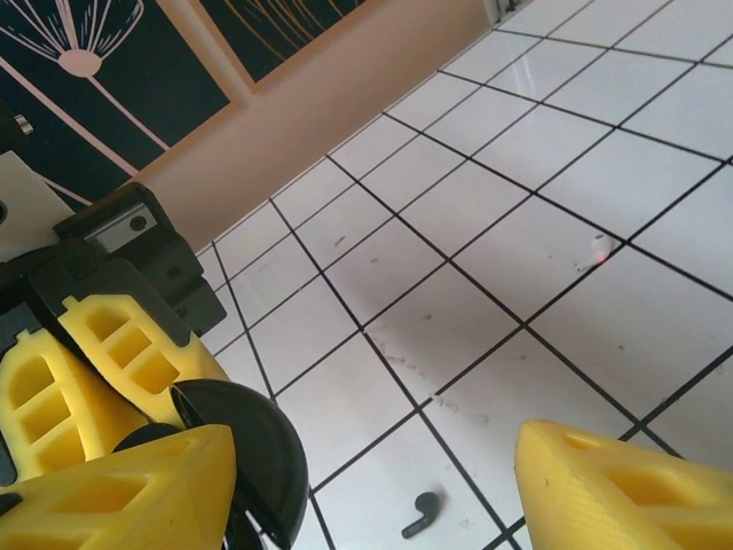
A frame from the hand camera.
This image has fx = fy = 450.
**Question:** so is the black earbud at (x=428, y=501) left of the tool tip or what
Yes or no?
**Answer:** no

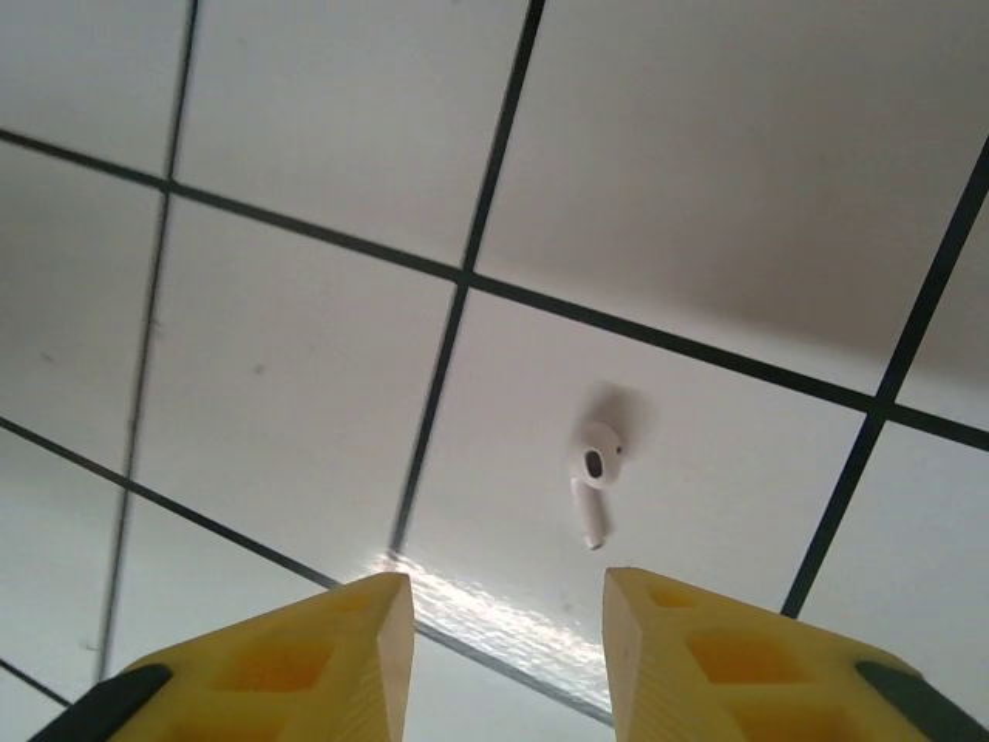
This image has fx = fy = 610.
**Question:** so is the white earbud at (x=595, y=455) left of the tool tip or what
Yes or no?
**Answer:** no

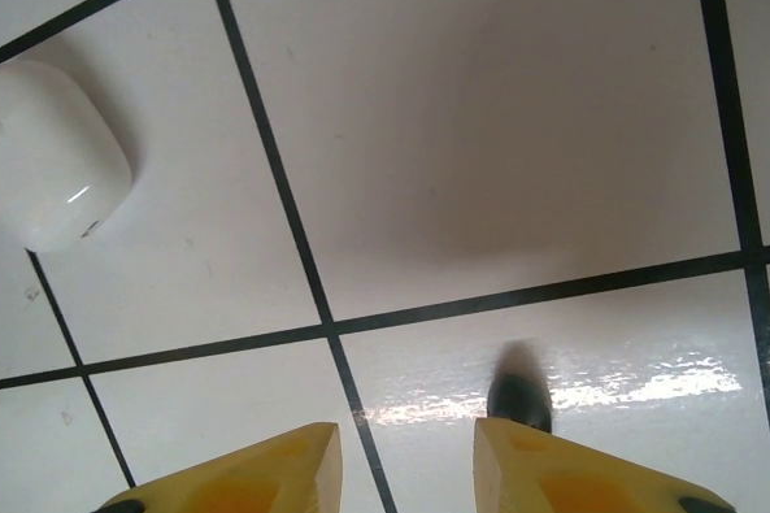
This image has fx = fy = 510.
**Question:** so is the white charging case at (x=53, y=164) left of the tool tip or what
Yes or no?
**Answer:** yes

